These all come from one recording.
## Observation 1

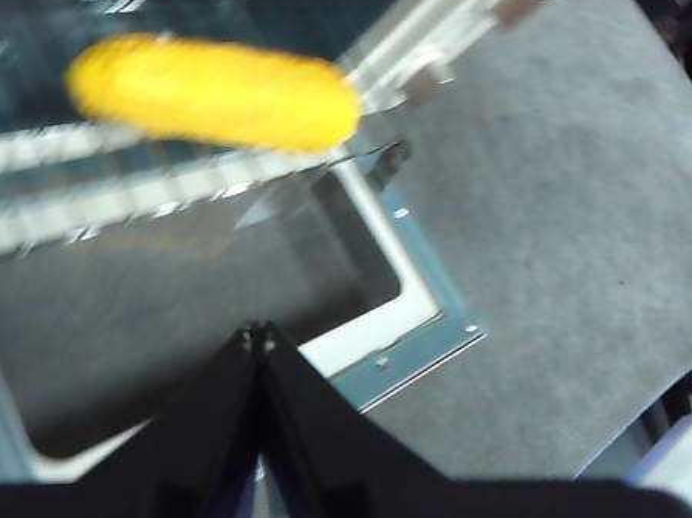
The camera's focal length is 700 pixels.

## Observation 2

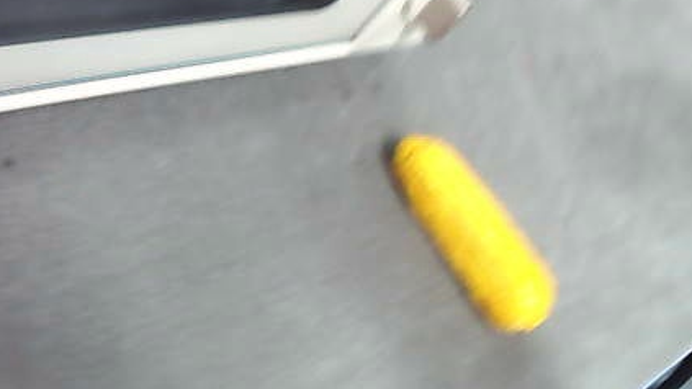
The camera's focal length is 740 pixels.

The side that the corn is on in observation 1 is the left.
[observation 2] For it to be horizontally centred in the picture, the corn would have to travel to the left.
